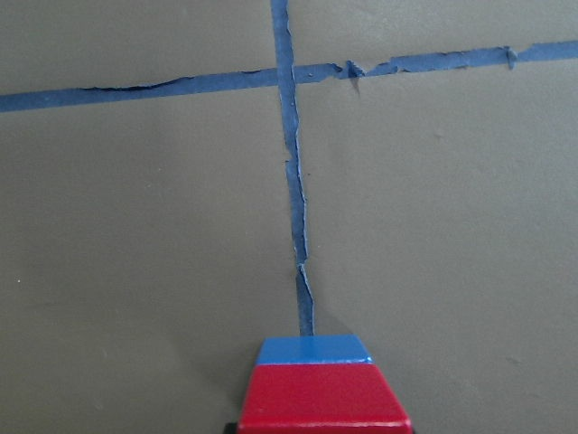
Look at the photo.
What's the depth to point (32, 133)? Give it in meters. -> 0.235 m
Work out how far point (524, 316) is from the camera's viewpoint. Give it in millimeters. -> 224 mm
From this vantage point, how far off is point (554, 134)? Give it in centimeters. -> 23.0 cm
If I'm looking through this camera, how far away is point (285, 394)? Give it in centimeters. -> 14.5 cm
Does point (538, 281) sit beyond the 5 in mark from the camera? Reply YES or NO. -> YES
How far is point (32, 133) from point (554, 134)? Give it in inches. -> 11.4 in
